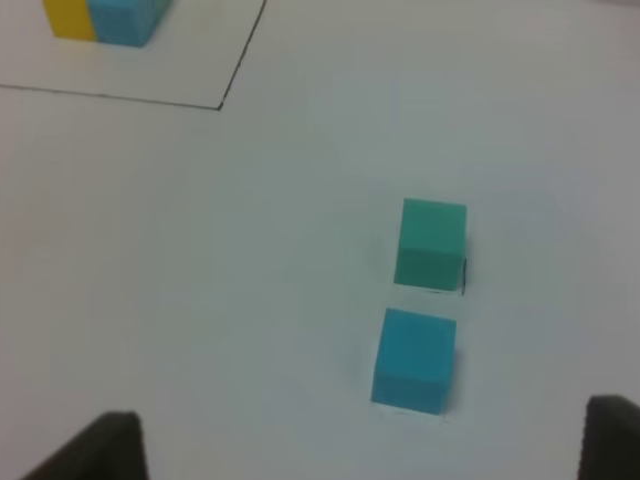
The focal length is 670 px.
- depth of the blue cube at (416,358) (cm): 35.9
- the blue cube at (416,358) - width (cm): 4.1
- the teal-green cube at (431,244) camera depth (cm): 40.9
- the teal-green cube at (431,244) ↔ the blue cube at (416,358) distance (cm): 8.1
